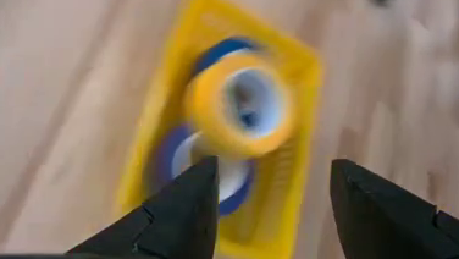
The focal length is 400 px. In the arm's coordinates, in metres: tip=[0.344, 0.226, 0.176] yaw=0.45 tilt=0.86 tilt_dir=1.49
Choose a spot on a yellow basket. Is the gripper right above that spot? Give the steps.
Yellow basket: at (256, 231)
Where the gripper would land: (121, 229)
Error right in the picture ≈ 0.081 m
Error up in the picture ≈ 0.000 m
Picture right, in the arm's axes = (cos(yaw), sin(yaw)) = (cos(0.45), sin(0.45)) = (0.900, 0.435)
Picture up, in the arm's axes = (-sin(yaw), cos(yaw)) = (-0.435, 0.900)
Move = error right × picture right + error up × picture up = 0.081 × (0.900, 0.435) + 0.000 × (-0.435, 0.900) = (0.073, 0.035) m
Goal = tip + move = (0.344, 0.226) + (0.073, 0.035) = (0.417, 0.261) m
Length of the move = √(0.073² + 0.035²) = 0.081 m
Lined up (within 0.02 m)? 0.081 ≥ 0.02, so no
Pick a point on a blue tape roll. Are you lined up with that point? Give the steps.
Blue tape roll: at (234, 44)
Where the gripper would land: (121, 229)
Error right in the picture ≈ 0.048 m
Error up in the picture ≈ 0.117 m
Picture right, in the arm's axes = (cos(yaw), sin(yaw)) = (cos(0.45), sin(0.45)) = (0.900, 0.435)
Picture up, in the arm's axes = (-sin(yaw), cos(yaw)) = (-0.435, 0.900)
Move = error right × picture right + error up × picture up = 0.048 × (0.900, 0.435) + 0.117 × (-0.435, 0.900) = (-0.008, 0.126) m
Goal = tip + move = (0.344, 0.226) + (-0.008, 0.126) = (0.336, 0.352) m
Length of the move = √((-0.008)² + 0.126²) = 0.126 m
Lined up (within 0.02 m)? 0.126 ≥ 0.02, so no
